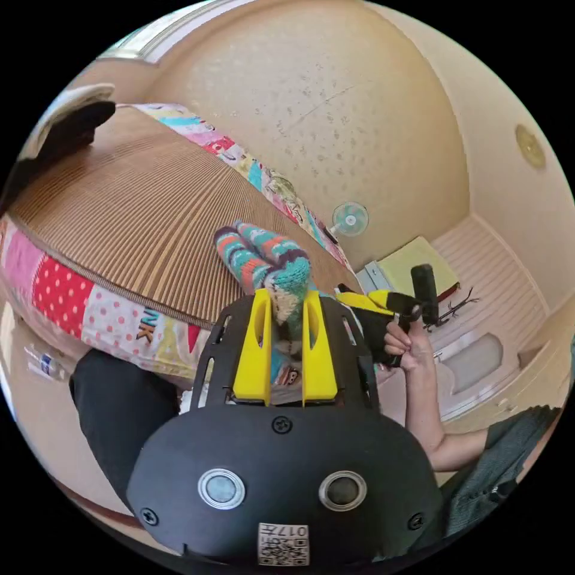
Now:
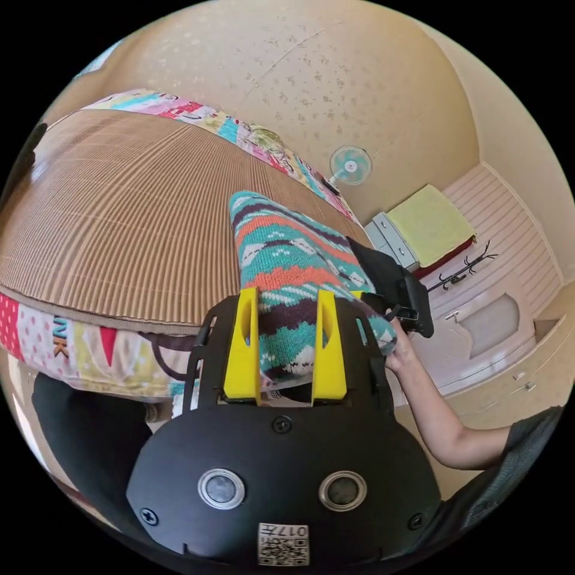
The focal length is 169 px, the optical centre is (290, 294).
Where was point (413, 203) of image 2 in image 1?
[403, 253]
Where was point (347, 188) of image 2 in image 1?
[345, 239]
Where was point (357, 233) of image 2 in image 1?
[349, 279]
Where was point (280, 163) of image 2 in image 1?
[292, 213]
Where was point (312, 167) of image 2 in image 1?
[317, 217]
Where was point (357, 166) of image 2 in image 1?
[356, 220]
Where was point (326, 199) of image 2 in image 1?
[326, 248]
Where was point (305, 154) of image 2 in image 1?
[312, 204]
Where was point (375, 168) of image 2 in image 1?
[371, 221]
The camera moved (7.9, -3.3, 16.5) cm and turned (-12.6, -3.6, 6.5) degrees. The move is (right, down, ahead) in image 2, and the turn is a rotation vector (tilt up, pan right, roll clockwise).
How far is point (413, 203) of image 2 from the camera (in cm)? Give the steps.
Same point in image 1: (403, 253)
Lens distortion: too large to triangulate
Estimated depth ≈ 202.0 cm
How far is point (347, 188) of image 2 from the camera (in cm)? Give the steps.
Same point in image 1: (345, 239)
Lens distortion: too large to triangulate
Estimated depth ≈ 188.0 cm
